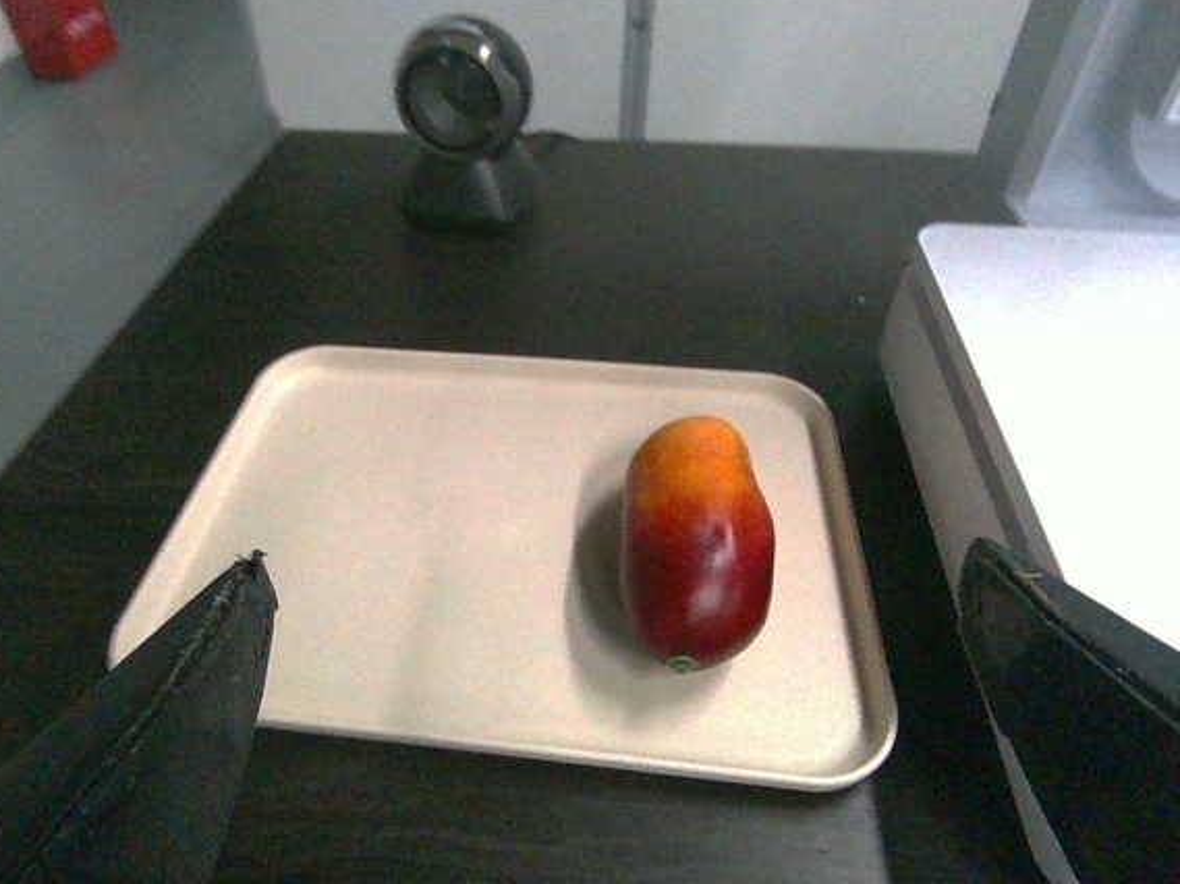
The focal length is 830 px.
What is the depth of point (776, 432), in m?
0.423
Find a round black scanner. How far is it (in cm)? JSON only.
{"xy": [465, 119], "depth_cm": 54.8}
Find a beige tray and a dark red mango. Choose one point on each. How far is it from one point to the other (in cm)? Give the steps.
Beige tray: pixel (415, 513), depth ≈ 39.2 cm
Dark red mango: pixel (697, 542), depth ≈ 30.6 cm
Difference across the image ≈ 11.6 cm
Depth difference = 39.2 − 30.6 = 8.6 cm
Total distance = √(difference across the image² + depth difference²) = √(11.6² + 8.6²) = 14.4 cm
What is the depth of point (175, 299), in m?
0.531
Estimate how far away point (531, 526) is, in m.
0.383
